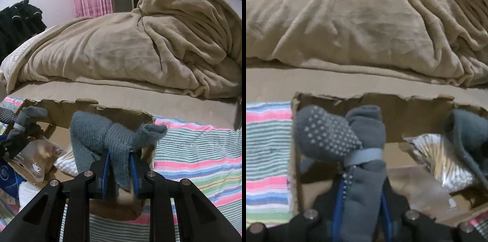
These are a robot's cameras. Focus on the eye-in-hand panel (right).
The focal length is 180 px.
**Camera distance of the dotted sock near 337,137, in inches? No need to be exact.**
4 inches

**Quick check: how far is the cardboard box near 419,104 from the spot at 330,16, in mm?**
233 millimeters

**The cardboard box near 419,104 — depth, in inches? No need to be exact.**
7 inches

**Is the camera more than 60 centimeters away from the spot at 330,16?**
no

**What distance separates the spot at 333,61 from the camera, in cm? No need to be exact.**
34 centimeters

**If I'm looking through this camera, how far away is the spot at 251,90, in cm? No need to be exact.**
26 centimeters

